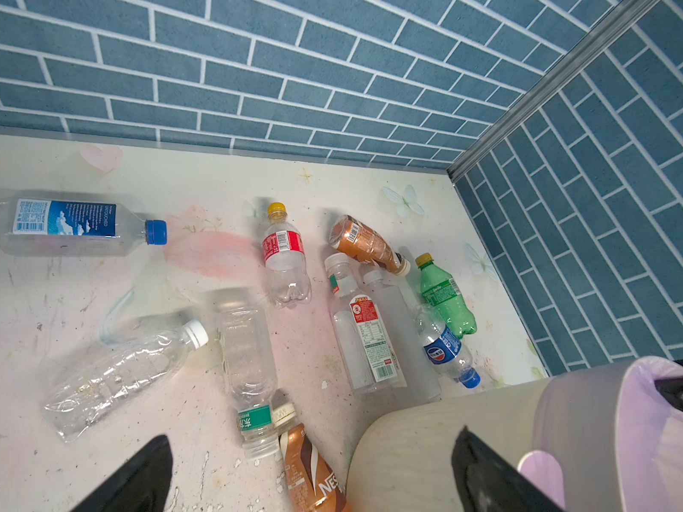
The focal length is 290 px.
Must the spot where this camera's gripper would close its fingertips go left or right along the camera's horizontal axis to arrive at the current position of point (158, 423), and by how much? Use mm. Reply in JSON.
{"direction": "left", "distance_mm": 198}

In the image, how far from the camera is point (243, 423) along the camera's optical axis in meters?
0.30

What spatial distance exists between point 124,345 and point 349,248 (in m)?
0.34

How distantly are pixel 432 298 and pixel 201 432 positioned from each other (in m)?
0.43

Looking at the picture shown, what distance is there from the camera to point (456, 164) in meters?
0.88

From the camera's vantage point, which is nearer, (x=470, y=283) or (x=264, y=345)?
(x=264, y=345)

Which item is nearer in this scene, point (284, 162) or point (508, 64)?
point (284, 162)

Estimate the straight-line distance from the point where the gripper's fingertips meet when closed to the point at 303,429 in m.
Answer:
0.29

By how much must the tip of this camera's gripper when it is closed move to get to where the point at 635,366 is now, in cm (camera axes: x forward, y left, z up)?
(12.1, -20.6, -1.1)

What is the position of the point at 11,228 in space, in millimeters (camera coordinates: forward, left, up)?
(270, 349, 29)

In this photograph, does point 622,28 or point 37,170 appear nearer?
point 37,170

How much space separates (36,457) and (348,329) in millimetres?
370

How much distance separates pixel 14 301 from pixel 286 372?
32.8cm

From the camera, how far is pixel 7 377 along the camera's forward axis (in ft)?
0.82

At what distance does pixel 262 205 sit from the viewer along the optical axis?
502mm

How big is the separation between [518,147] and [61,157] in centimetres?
92.2

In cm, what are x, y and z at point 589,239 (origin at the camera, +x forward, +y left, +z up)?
(67.8, -52.2, 2.8)

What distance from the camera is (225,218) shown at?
1.493ft

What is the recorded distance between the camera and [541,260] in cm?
74.7

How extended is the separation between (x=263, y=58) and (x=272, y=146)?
0.17 metres

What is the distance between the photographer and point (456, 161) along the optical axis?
881 millimetres

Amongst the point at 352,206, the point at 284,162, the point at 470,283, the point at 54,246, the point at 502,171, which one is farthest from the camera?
the point at 502,171

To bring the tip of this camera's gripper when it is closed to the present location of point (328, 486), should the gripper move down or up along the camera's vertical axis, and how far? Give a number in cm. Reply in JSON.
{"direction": "down", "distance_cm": 18.8}

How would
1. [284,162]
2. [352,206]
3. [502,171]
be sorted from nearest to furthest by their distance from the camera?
[284,162]
[352,206]
[502,171]

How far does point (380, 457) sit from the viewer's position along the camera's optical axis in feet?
1.07

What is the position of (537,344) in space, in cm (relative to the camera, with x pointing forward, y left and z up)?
(76.1, -48.5, -21.0)

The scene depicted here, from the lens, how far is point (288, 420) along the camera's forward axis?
340mm
